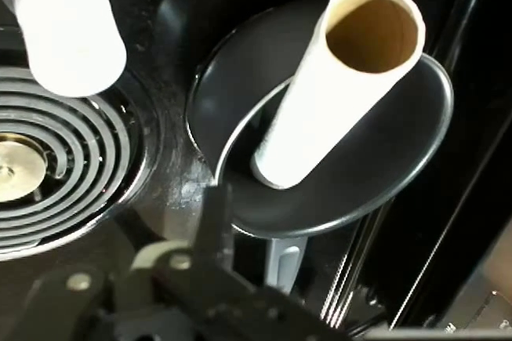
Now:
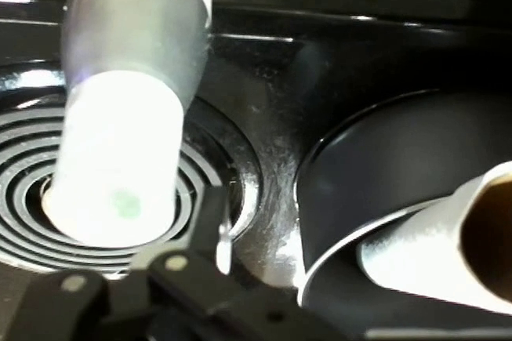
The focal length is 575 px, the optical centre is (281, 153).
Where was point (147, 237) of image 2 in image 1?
[104, 80]
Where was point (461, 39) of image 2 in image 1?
out of view
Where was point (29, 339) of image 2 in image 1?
on the gripper
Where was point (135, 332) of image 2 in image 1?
on the gripper
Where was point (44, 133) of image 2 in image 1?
out of view
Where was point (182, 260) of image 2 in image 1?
on the gripper
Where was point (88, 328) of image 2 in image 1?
on the gripper
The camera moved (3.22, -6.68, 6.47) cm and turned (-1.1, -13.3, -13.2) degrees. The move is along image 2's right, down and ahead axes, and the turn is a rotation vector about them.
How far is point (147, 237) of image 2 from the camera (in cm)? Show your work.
Match in image 1: (104, 80)
Lens distortion: small
Without the rotation = (104, 80) rotated by (1.1, 13.3, 13.2) degrees = (263, 50)
Parallax in y = 50 - 237 = -187 px
Pixels from centre = 50 - 153 = -103 px
Depth = (focal length · move down - pixels from centre · move ahead) / parallax = (575 · (-6.68) - (-103) · 6.47) / (-187) = (-3841 - (-666.41)) / (-187) = -3174.59 / (-187) = 17.0 cm
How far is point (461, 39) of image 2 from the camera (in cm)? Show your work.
Match in image 1: out of view, so can't triangulate
Depth by eye ≈ 32.5 cm
